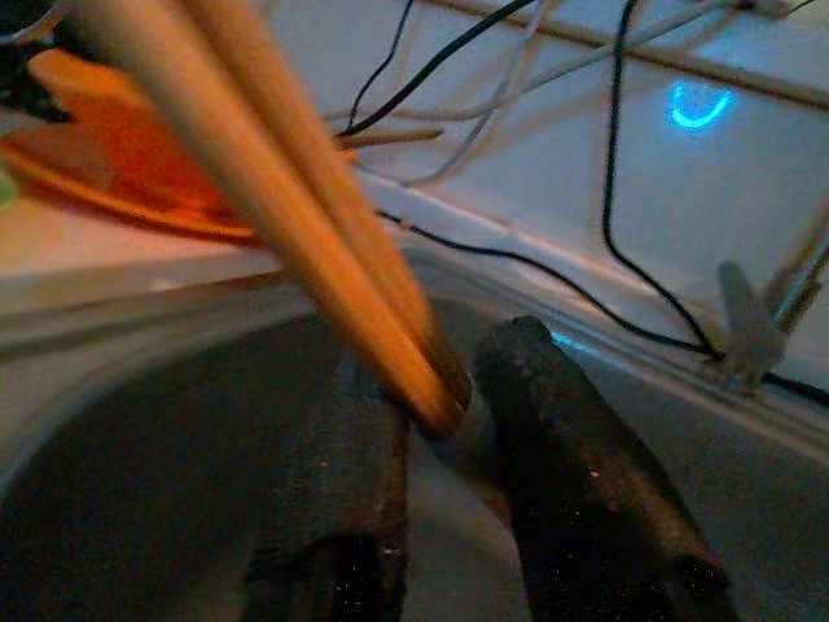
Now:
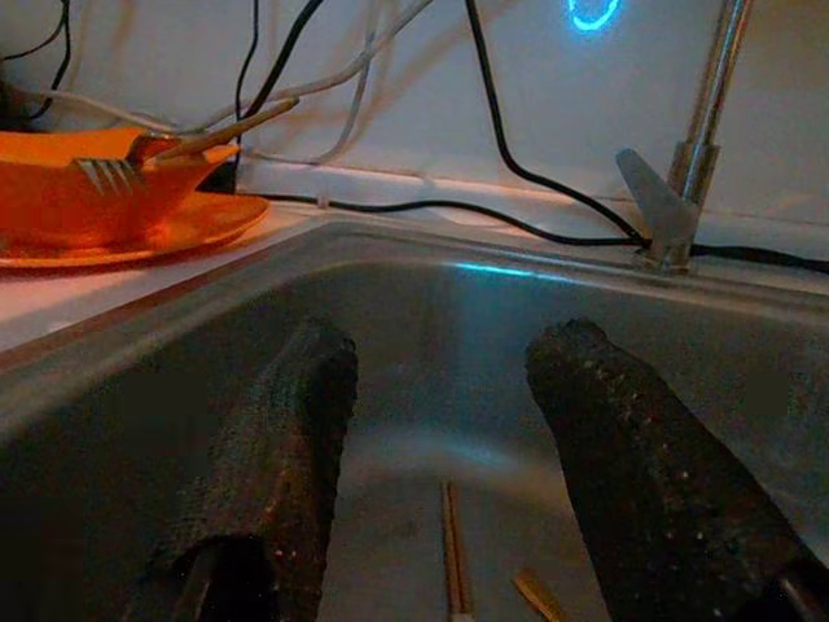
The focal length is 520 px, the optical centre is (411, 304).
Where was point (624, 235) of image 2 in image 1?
[697, 341]
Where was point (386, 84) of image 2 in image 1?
[500, 131]
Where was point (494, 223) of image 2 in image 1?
[566, 291]
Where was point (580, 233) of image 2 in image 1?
[650, 326]
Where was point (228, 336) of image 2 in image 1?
[306, 336]
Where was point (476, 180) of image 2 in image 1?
[560, 245]
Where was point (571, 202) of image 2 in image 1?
[652, 294]
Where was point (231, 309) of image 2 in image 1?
[315, 310]
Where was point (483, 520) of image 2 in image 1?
[484, 583]
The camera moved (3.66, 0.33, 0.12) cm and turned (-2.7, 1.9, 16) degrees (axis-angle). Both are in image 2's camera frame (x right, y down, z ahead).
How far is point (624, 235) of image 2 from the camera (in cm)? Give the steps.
Same point in image 1: (697, 341)
Lens distortion: small
Without the rotation = (697, 341) rotated by (2.7, -1.9, -16) degrees = (671, 240)
Parallax in x = 671 − 624 = 47 px
Pixels from centre = 671 − 411 = 260 px
Depth = (focal length × move right − pixels from centre × move ahead) / parallax = (520 × 3.66 − 260 × 0.12) / 47 = (1903.2 − 31.2) / 47 = 1872 / 47 = 39.8 cm
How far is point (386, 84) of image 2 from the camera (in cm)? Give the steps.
Same point in image 1: (500, 131)
Lens distortion: small
Without the rotation = (500, 131) rotated by (2.7, -1.9, -16) degrees = (429, 88)
Parallax in x = 429 − 386 = 43 px
Pixels from centre = 429 − 411 = 18 px
Depth = (focal length × move right − pixels from centre × move ahead) / parallax = (520 × 3.66 − 18 × 0.12) / 43 = (1903.2 − 2.16) / 43 = 1901.04 / 43 = 44.2 cm
